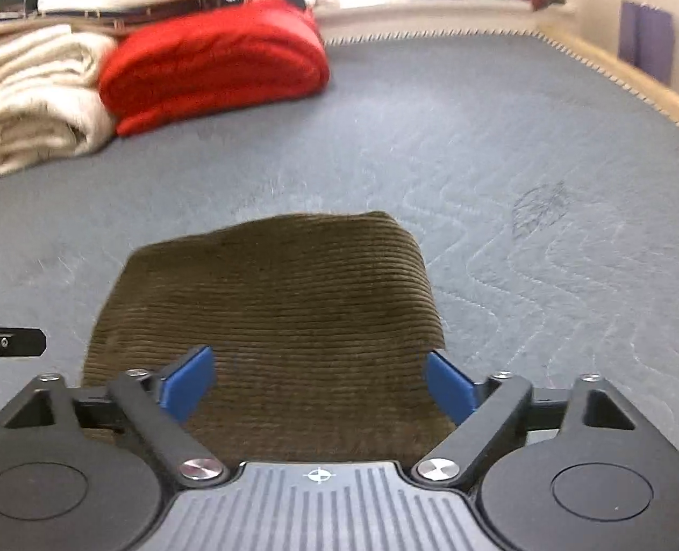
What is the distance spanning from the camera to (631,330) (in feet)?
1.150

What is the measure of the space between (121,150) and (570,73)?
125.1cm

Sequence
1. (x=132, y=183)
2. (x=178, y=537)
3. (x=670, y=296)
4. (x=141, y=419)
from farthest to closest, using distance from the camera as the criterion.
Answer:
(x=132, y=183) > (x=670, y=296) > (x=141, y=419) > (x=178, y=537)

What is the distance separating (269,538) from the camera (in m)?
0.044

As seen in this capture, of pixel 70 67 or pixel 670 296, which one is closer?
pixel 670 296

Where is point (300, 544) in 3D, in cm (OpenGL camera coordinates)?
(-0.5, -3.4, -4.4)

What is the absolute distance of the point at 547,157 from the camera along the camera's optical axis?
61.4cm

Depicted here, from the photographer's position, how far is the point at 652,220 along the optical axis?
463 mm

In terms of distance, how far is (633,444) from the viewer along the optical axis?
0.056m

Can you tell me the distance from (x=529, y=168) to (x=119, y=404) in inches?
25.90

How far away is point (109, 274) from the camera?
536 mm

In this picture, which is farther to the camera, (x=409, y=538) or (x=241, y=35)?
(x=241, y=35)

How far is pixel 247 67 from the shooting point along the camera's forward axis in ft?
2.828

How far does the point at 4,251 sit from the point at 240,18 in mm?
761

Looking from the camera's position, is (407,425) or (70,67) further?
(70,67)

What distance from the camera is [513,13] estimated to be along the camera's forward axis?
48.69 inches

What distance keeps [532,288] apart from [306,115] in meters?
0.642

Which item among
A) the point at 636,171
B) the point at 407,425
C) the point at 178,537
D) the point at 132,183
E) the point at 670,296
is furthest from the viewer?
the point at 132,183

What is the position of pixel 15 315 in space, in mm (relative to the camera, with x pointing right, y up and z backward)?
(-509, -71, -493)

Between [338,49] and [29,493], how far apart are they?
148.3 centimetres

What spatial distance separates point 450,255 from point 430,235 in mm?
45

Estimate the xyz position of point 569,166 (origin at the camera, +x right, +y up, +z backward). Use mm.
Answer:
(384, 175, -585)

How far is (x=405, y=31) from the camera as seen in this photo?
1323 mm
